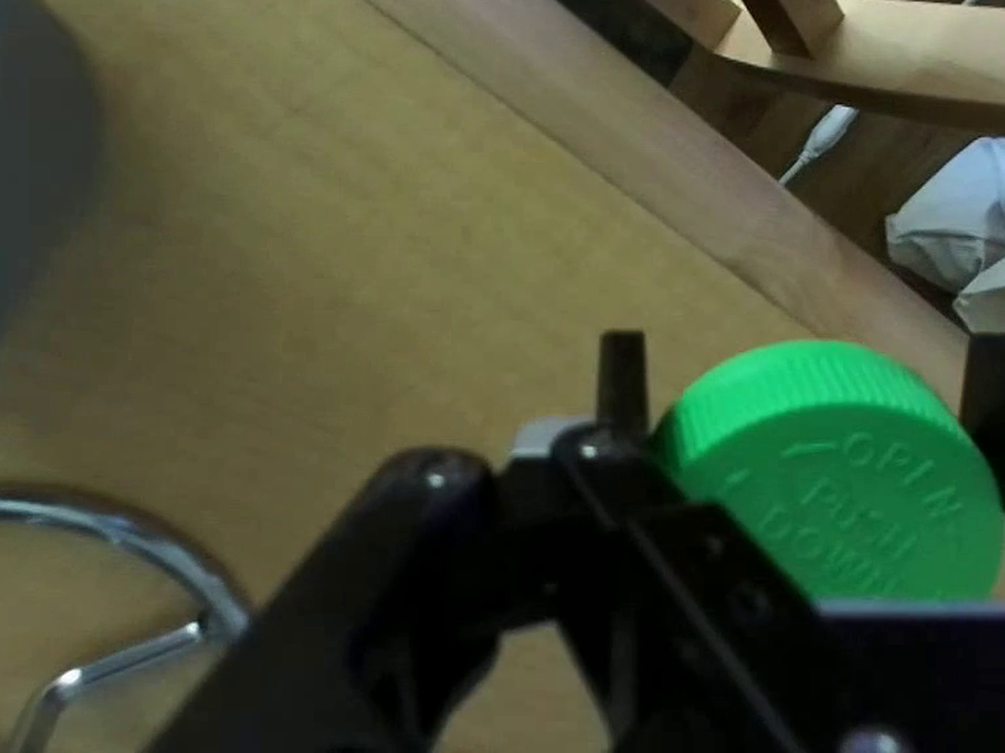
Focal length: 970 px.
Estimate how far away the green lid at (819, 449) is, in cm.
15.9
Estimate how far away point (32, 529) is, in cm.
25.7
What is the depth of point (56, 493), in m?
0.255
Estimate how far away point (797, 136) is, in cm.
120.7
